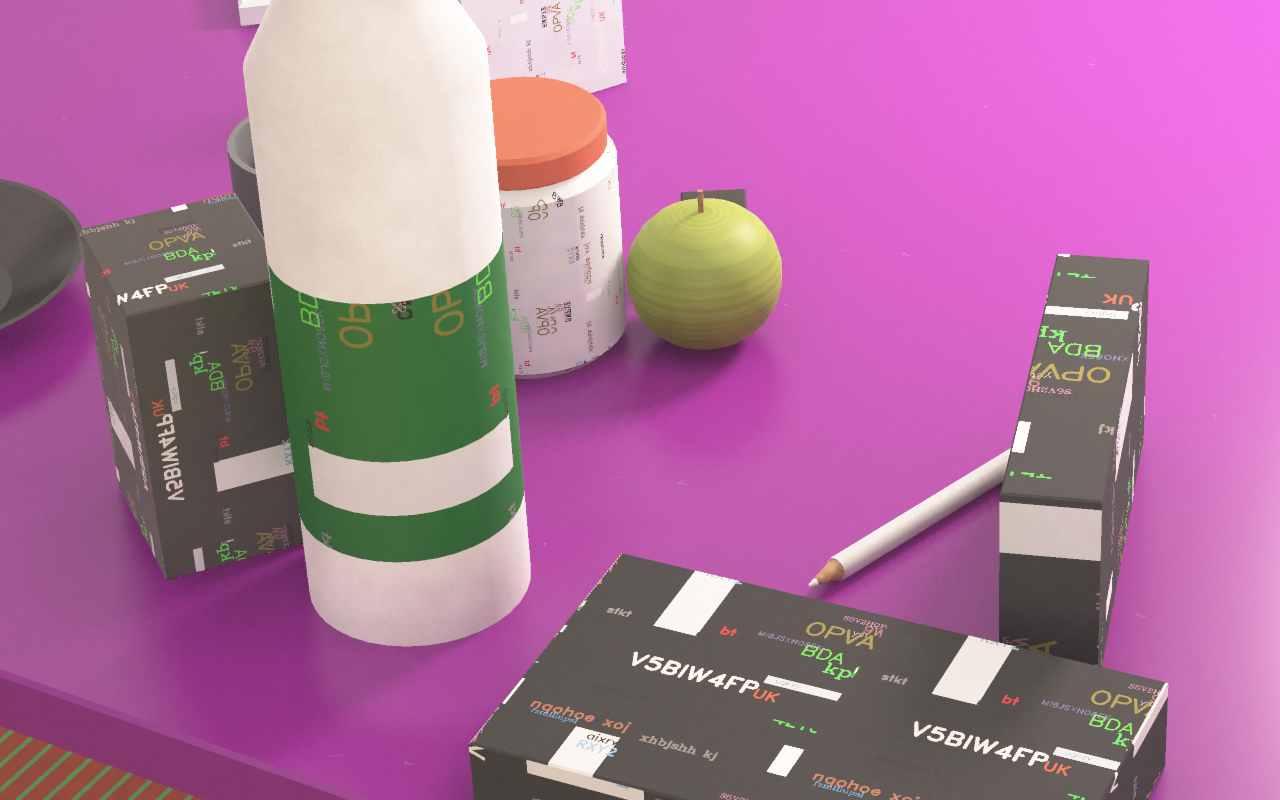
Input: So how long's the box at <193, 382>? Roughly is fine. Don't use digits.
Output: fourteen centimetres
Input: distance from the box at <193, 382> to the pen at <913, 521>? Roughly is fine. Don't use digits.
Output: twenty-nine centimetres
